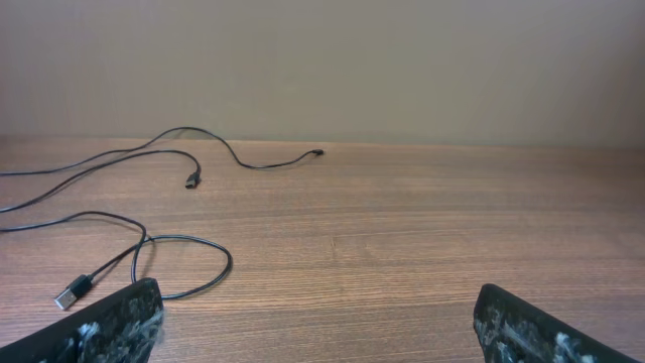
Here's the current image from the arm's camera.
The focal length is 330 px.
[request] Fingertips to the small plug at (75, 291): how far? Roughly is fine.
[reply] around 12 in
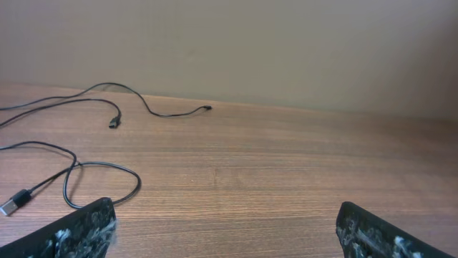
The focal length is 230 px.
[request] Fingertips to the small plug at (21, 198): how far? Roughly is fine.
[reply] around 12 in
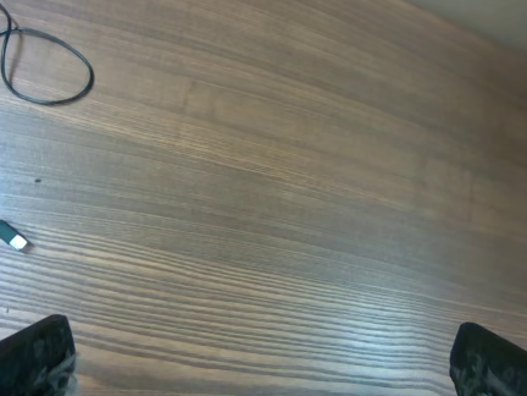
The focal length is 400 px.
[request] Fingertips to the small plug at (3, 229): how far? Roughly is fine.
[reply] around 16 in
